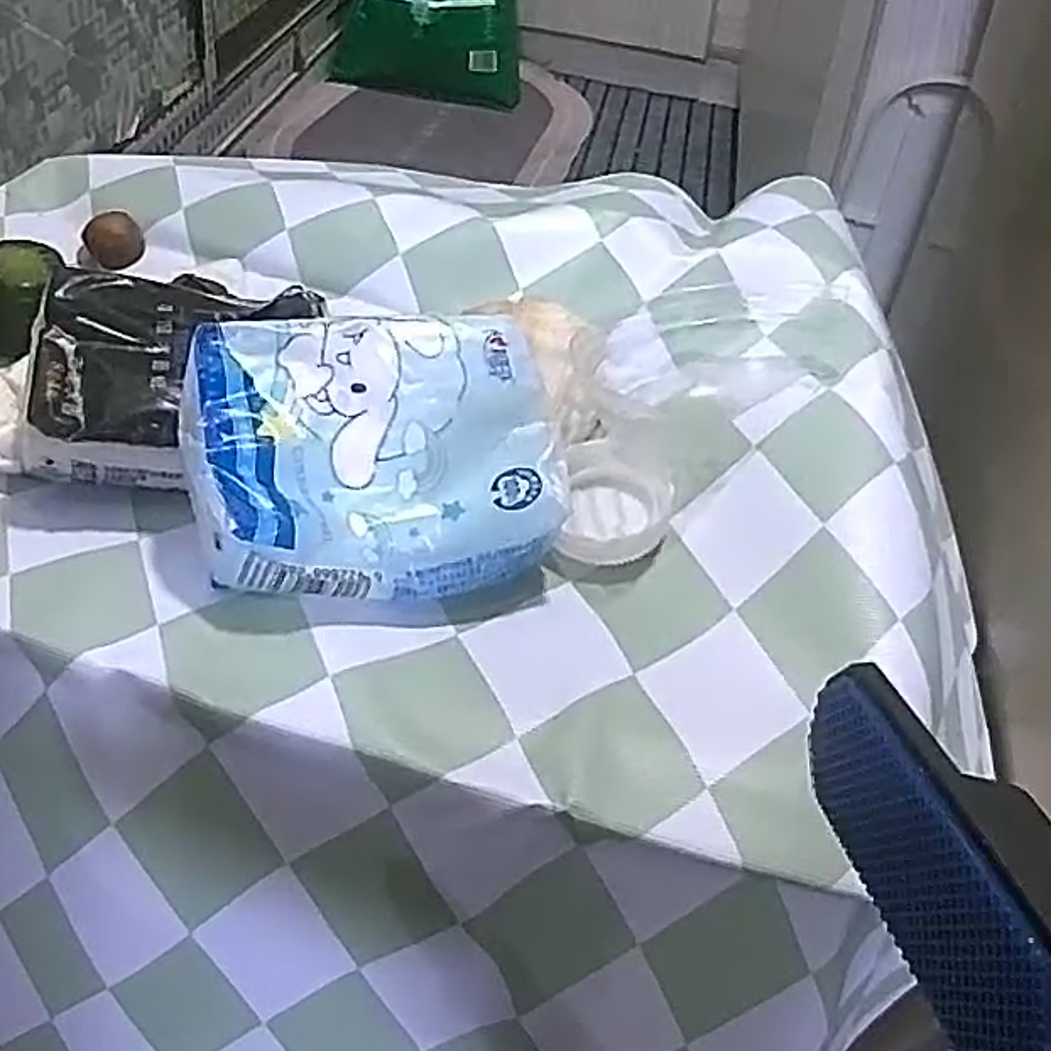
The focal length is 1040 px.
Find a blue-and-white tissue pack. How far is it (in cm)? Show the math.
Position in the image: (359, 457)
Opposite edges: (185, 457), (560, 457)
Size in the image = 560 − 185 = 375 px
Physical size ≈ 7.8 cm
Distance = focal length × physical size / size in the image = 1040 × 7.8 / 375 = 21.6 cm
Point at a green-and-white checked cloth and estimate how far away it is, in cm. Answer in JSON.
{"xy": [480, 899], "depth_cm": 17.7}
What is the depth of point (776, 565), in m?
0.214
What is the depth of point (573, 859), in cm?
16.8
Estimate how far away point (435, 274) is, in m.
0.300
